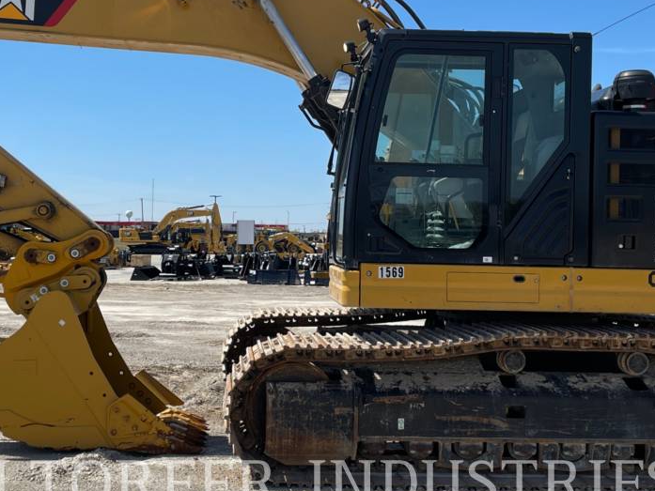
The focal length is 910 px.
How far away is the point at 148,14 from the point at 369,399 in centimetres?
377

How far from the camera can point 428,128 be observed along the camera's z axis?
6718mm

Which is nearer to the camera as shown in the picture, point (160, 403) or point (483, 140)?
point (483, 140)

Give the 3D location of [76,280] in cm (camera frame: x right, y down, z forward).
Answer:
(-205, 28, 736)

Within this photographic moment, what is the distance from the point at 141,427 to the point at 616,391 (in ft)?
11.6

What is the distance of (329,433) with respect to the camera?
252 inches

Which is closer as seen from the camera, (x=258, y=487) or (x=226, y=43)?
(x=258, y=487)

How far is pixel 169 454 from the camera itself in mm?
7061

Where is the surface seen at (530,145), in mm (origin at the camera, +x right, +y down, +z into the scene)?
(1486, -735, 6743)

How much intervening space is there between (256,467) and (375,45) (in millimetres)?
3219

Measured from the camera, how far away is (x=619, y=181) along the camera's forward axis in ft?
22.3

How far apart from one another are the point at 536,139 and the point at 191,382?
556cm

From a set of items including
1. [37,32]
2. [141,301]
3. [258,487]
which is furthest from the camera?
[141,301]

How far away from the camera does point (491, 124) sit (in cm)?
665

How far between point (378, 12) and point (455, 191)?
6.61 feet

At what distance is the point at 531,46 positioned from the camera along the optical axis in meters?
6.71

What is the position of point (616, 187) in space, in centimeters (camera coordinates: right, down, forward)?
(212, -43, 679)

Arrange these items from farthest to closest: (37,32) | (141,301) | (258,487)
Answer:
1. (141,301)
2. (37,32)
3. (258,487)

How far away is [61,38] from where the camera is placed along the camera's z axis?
771cm

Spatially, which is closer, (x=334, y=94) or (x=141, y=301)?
(x=334, y=94)

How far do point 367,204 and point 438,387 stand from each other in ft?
4.61

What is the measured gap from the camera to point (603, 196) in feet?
22.2

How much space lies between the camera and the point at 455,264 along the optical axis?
21.9ft
